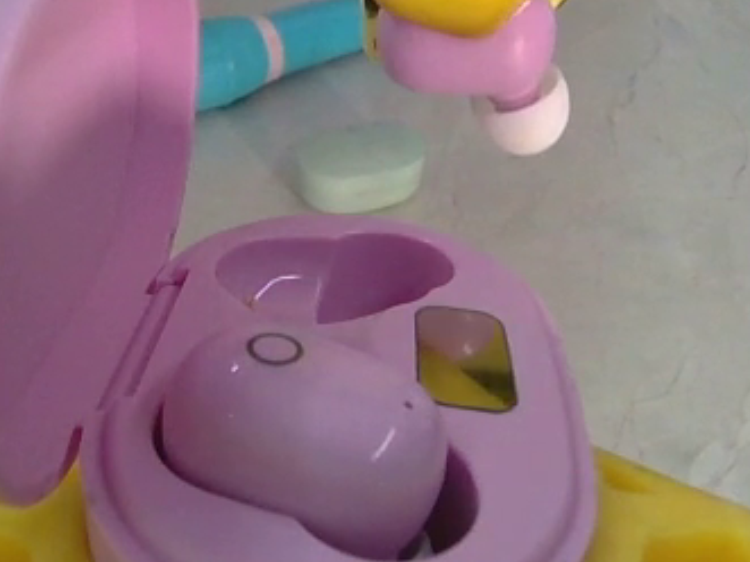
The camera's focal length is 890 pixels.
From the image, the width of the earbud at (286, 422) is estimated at 1.3 cm.
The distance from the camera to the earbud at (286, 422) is 5.9 cm.
